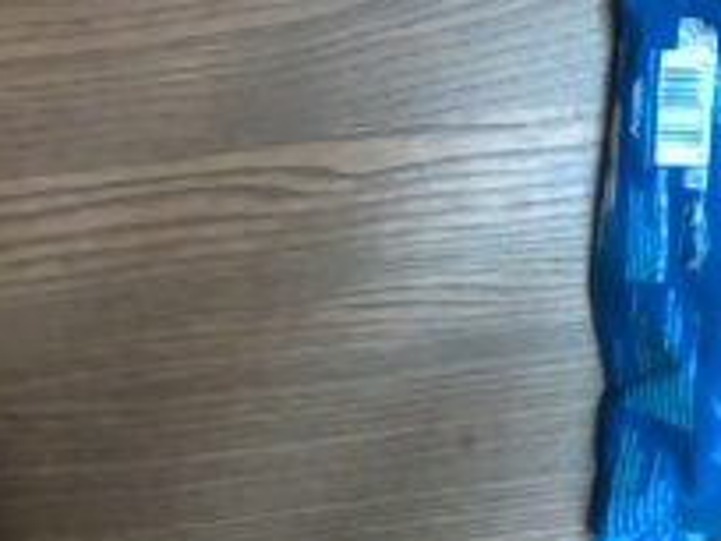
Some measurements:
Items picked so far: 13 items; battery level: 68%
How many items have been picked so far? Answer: 13 items
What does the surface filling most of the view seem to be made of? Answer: It seems to be wood or a wood-look laminate, judging by its grain.
The spot at pixel <288, 129> closer than 17 cm to the lens? Yes or no? Answer: no
Taking depth into account, what's the distance between the spot at pixel <493, 235> and the blue bar wrapper located at <683, 284>? Answer in a sentence. Answer: The distance from the spot at pixel <493, 235> to the blue bar wrapper located at <683, 284> is 6.7 cm.
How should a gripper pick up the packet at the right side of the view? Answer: Grip it gently so that the packaging and anything inside don't get crushed.
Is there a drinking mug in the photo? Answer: No, there isn't.
What depth would a depth sensor at the camera report for the blue bar wrapper located at <683, 284>? Answer in a sentence. Answer: Measured from the camera, the blue bar wrapper located at <683, 284> is 35.8 cm away.
